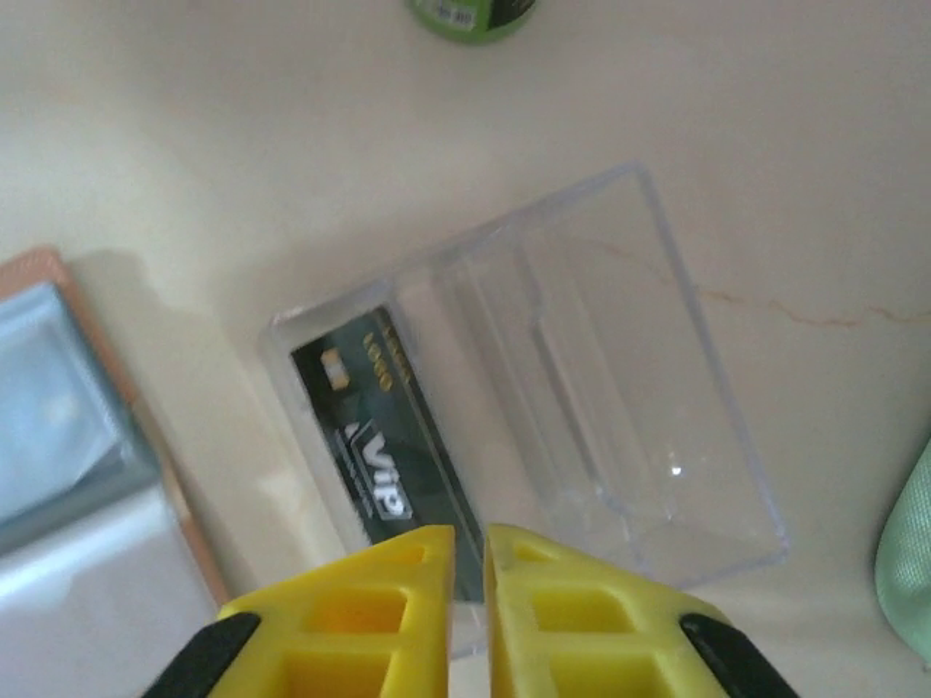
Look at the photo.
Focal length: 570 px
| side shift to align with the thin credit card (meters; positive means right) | -0.023 |
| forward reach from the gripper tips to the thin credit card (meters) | 0.061 |
